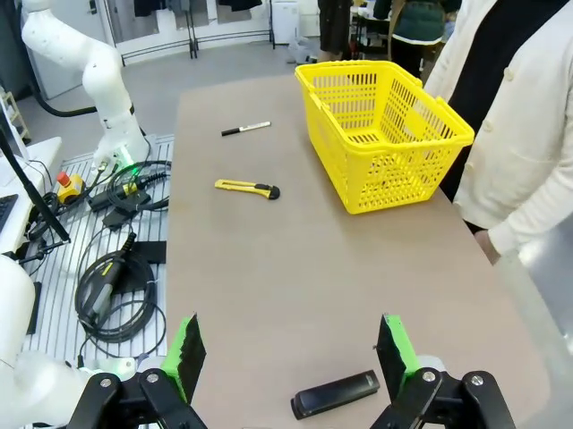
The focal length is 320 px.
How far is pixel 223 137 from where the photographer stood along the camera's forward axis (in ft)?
2.710

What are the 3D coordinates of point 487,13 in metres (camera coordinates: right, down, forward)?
(0.412, -0.427, 0.472)

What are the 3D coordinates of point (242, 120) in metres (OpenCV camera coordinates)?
(-0.124, -0.288, 0.880)

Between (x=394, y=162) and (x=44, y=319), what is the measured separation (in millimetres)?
851

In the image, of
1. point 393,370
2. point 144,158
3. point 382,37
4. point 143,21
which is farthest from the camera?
point 143,21

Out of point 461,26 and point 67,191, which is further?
point 67,191

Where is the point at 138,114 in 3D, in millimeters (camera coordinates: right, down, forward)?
(-1396, -1015, 2739)

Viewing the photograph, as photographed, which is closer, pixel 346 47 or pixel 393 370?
pixel 393 370

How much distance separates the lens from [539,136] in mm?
470

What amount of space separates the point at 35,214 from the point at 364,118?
106.2 cm

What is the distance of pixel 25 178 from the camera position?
0.521m

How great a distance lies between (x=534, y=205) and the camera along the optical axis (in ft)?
1.676

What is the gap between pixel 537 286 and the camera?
146.6 cm

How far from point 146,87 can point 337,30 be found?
2209 millimetres

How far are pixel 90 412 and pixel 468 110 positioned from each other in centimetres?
79.6

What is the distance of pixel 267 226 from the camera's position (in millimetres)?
616

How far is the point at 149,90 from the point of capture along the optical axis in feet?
10.092

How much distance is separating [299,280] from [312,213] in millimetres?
155

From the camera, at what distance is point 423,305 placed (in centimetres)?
49.3

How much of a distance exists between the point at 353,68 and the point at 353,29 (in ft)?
8.427

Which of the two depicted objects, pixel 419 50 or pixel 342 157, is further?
pixel 419 50

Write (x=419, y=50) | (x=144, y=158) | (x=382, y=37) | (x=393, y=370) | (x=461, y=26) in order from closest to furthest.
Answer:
1. (x=393, y=370)
2. (x=461, y=26)
3. (x=144, y=158)
4. (x=419, y=50)
5. (x=382, y=37)

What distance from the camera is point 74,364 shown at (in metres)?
0.548
